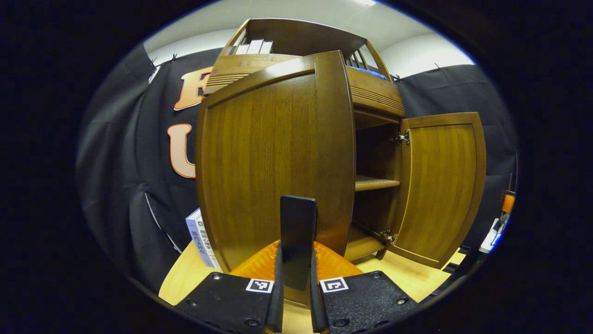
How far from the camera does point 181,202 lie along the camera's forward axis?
0.63 meters

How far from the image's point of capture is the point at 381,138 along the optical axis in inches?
17.66

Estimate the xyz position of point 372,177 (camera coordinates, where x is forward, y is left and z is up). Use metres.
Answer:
(0.493, -0.281, -0.032)

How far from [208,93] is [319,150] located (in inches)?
10.79

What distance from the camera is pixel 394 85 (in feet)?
1.08

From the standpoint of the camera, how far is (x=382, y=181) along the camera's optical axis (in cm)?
40.1

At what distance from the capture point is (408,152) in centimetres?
33.5

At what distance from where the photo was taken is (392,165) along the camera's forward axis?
0.41 m

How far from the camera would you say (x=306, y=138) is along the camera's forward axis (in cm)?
14.5

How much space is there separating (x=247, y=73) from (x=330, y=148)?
282 mm

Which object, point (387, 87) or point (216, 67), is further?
point (387, 87)

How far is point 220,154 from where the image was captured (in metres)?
0.21

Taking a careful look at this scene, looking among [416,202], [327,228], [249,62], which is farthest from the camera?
[416,202]

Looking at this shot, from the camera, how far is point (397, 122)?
0.35 metres

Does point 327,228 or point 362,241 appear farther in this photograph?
point 362,241

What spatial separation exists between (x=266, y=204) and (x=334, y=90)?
0.522ft

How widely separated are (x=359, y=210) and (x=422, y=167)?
0.38 metres

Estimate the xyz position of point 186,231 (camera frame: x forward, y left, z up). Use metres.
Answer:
(0.674, 0.699, -0.448)

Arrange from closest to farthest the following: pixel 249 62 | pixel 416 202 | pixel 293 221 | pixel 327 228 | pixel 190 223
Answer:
pixel 293 221 < pixel 327 228 < pixel 249 62 < pixel 416 202 < pixel 190 223

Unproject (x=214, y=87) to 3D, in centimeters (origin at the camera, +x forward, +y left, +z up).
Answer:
(23.2, 16.9, 19.4)

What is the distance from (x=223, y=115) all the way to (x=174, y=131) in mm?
621

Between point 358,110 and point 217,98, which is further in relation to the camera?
point 358,110

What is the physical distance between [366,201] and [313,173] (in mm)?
511
